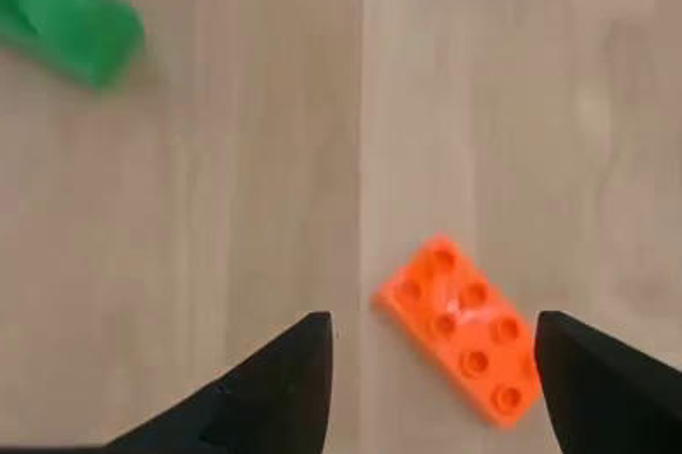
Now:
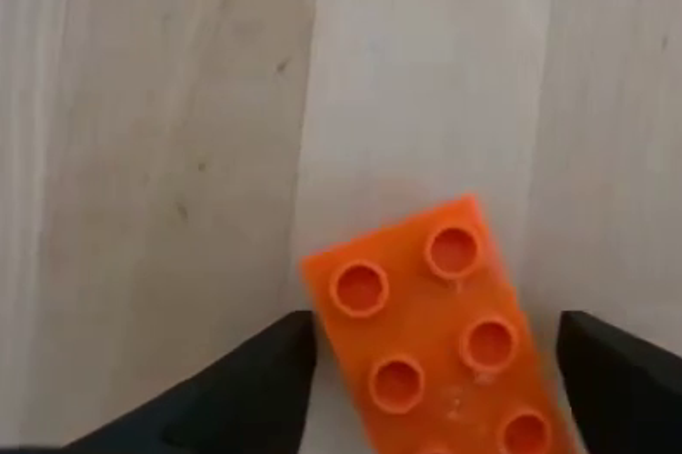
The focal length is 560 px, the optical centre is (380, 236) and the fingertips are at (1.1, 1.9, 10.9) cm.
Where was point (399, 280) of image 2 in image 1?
[426, 282]
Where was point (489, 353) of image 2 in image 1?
[472, 299]
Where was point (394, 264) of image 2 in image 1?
[422, 277]
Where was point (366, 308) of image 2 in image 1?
[416, 297]
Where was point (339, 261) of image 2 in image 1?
[396, 282]
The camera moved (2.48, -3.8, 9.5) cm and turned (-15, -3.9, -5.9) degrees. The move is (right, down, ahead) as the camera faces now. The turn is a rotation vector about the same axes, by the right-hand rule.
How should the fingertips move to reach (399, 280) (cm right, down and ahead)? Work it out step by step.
Same point in image 1: (426, 282)
Lens distortion: small
With the camera's turn undone = (426, 282) rotated by (15, 3.9, 5.9) degrees = (468, 141)
Shift in y = 141 - 280 = -139 px
Pixels from centre = 141 - 236 = -95 px
Depth = (focal length × move down - pixels from centre × move ahead) / shift = (560 × (-3.8) - (-95) × 9.5) / (-139) = (-2128 - (-902.5)) / (-139) = -1225.5 / (-139) = 8.8 cm
Right of the camera = (x - centre x) × depth / focal length = (399 - 380) × 8.8 / 560 = 0.3 cm
Down from the camera = (y - centre y) × depth / focal length = (280 - 236) × 8.8 / 560 = 0.7 cm
From the fingertips = (right, down, depth) - fingertips = (0.3, 0.7, 8.8) - (1.1, 1.9, 10.9) = (-0.8, -1.2, -2.1) cm
Would the fingertips close on that exact spot? no
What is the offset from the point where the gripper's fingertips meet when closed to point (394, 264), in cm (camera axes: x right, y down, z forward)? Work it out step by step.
Same point in image 1: (422, 277)
Lens distortion: small
With the camera's turn undone = (422, 277) rotated by (15, 3.9, 5.9) degrees = (465, 135)
Shift in y = 135 - 264 = -129 px
Pixels from centre = 135 - 236 = -101 px
Depth = (focal length × move down - pixels from centre × move ahead) / shift = (560 × (-3.8) - (-101) × 9.5) / (-129) = (-2128 - (-959.5)) / (-129) = -1168.5 / (-129) = 9.1 cm
Right of the camera = (x - centre x) × depth / focal length = (394 - 380) × 9.1 / 560 = 0.2 cm
Down from the camera = (y - centre y) × depth / focal length = (264 - 236) × 9.1 / 560 = 0.5 cm
From the fingertips = (right, down, depth) - fingertips = (0.2, 0.5, 9.1) - (1.1, 1.9, 10.9) = (-0.9, -1.4, -1.8) cm
Would the fingertips close on that exact spot? no
